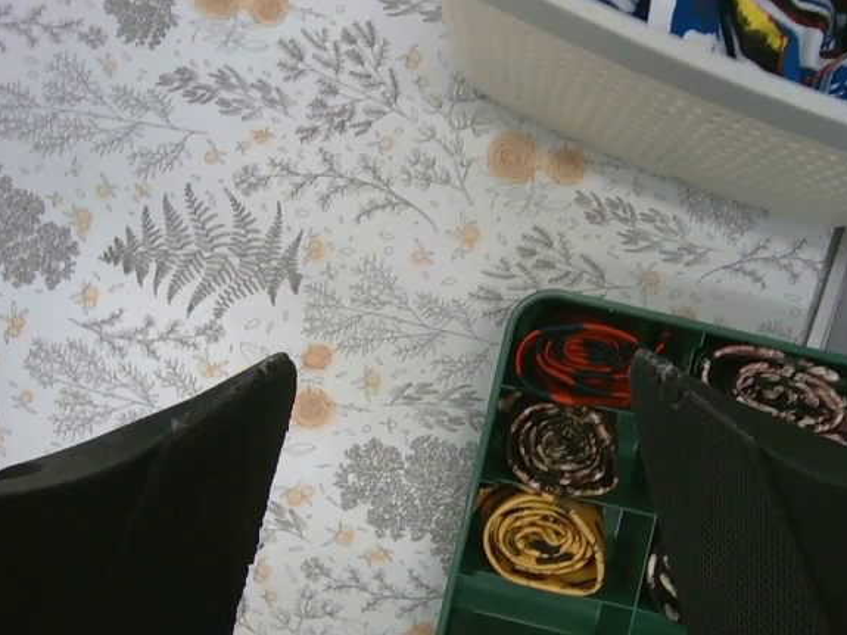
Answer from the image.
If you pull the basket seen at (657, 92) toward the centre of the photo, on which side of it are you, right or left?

left

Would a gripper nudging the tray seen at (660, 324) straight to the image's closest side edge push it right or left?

right

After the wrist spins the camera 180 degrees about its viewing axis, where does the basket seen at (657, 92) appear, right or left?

left

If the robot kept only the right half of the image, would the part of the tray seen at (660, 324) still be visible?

yes

